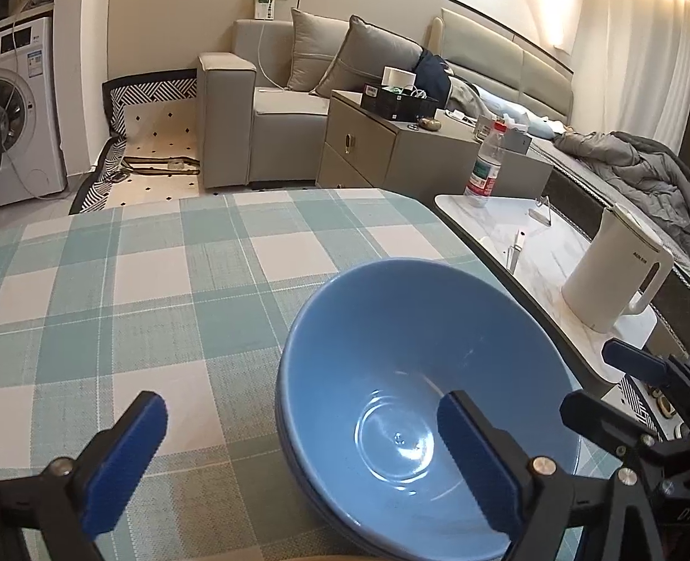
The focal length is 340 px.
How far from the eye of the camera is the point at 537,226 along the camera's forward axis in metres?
0.860

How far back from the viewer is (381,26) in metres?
1.693

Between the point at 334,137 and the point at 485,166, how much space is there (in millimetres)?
506

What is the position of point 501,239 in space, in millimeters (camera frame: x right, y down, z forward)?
(358, -95, 718)

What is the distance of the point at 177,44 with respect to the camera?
1.337 metres

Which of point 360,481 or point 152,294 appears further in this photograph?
point 152,294

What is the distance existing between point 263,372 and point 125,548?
16.6 centimetres

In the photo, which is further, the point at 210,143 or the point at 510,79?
the point at 510,79

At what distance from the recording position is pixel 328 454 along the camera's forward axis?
0.160 meters

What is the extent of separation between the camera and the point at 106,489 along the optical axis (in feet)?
0.180

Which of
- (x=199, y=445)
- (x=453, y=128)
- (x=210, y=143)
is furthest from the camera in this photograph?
(x=210, y=143)

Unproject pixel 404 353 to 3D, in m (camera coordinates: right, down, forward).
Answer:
(0.039, 0.046, 0.215)

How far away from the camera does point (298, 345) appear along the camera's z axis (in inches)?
5.78

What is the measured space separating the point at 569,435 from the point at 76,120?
166.5 centimetres

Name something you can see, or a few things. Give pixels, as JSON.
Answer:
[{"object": "white kettle", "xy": [612, 272]}]

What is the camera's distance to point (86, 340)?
8.68 inches

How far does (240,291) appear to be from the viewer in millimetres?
307

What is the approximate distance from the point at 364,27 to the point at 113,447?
159.6cm
